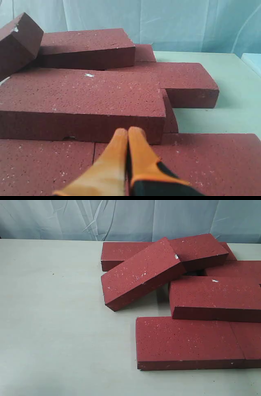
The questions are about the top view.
### Tell me how much farther the gripper must advance to line up with the raised brick near (x=81, y=100).
15.3cm.

### How far sideways must you move the gripper to be aligned with the raised brick near (x=81, y=100)?
6.4cm to the left.

